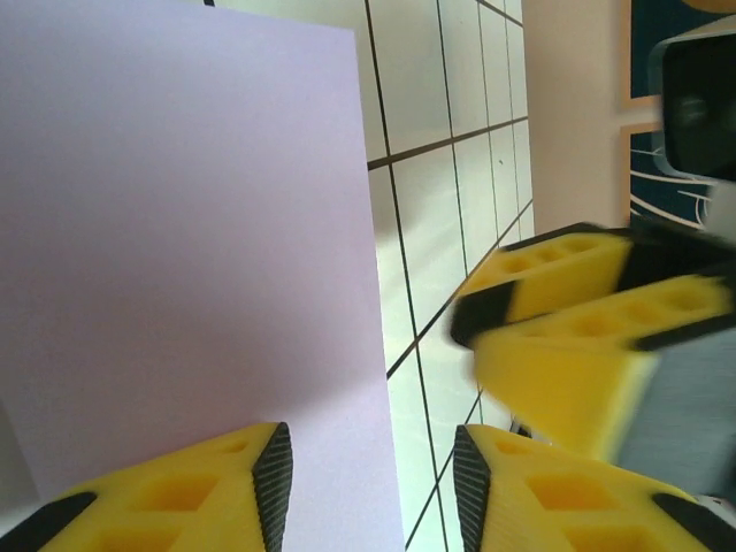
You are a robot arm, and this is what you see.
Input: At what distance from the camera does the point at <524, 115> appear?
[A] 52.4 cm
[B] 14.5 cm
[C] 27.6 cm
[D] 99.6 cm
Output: A
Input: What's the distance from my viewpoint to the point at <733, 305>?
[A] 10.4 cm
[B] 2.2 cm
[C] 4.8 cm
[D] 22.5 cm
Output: A
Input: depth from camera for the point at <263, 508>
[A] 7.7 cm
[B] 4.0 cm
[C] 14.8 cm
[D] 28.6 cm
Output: A
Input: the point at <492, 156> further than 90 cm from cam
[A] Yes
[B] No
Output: B
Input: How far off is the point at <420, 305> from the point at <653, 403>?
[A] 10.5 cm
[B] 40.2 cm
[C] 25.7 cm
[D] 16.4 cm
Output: D
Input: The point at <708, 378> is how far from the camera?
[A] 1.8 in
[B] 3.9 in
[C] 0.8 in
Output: B
